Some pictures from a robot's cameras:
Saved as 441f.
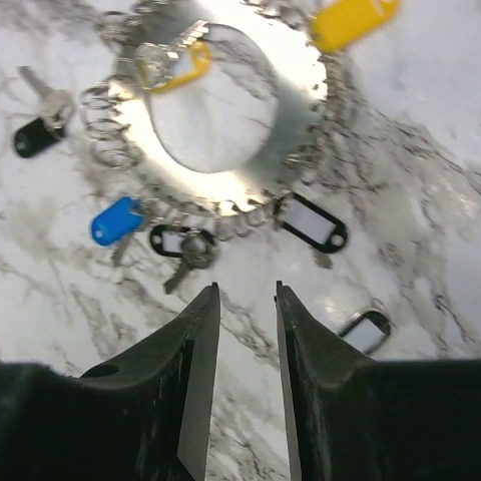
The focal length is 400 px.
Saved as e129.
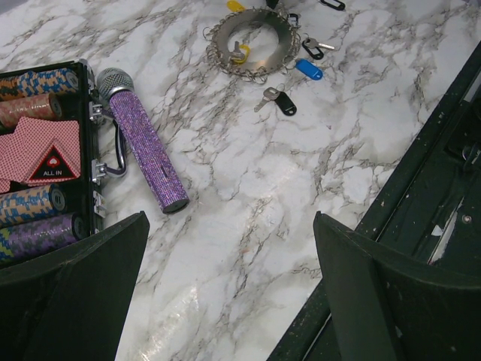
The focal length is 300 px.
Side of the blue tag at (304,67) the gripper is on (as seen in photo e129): left
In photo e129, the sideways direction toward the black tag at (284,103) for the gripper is right.
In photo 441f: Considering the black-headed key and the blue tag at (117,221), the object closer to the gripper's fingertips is the blue tag.
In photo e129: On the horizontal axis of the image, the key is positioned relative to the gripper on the right.
